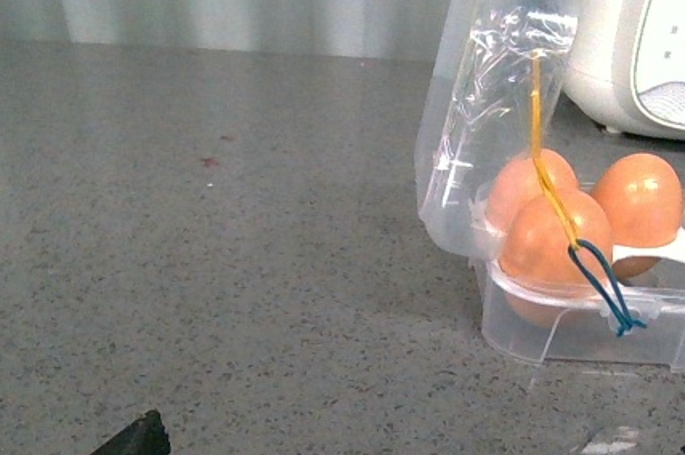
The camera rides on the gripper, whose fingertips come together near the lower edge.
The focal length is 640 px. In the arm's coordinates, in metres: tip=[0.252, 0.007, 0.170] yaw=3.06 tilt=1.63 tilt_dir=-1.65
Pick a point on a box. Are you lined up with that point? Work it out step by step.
Box: pixel (674, 337)
Spot straight below the gripper: below the picture
Offset right in the picture ≈ 0.110 m
Offset up in the picture ≈ 0.132 m
Picture right, in the arm's axes = (cos(yaw), sin(yaw)) = (cos(3.06), sin(3.06)) = (-0.997, 0.082)
Picture up, in the arm's axes = (-sin(yaw), cos(yaw)) = (-0.082, -0.997)
Move = offset right * picture right + offset up * picture up = 0.110 * (-0.997, 0.082) + 0.132 * (-0.082, -0.997) = (-0.120, -0.123) m
New position = tip + move = (0.252, 0.007) + (-0.120, -0.123) = (0.132, -0.116) m
Length of the move = sqrt((-0.120)^2 + (-0.123)^2) = 0.172 m
Lined up (within 0.02 m)? 0.172 >= 0.02, so no
